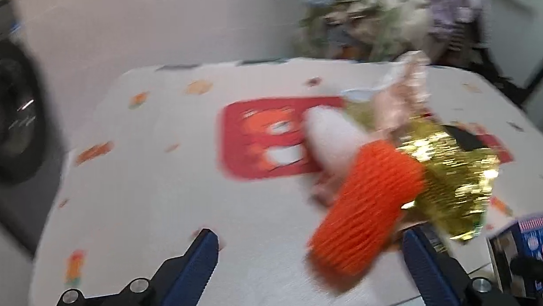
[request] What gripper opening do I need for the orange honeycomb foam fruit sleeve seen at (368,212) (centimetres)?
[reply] 6.4
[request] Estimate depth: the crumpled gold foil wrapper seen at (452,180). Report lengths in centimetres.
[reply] 27.4
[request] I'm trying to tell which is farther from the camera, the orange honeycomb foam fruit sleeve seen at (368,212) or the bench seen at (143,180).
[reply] bench
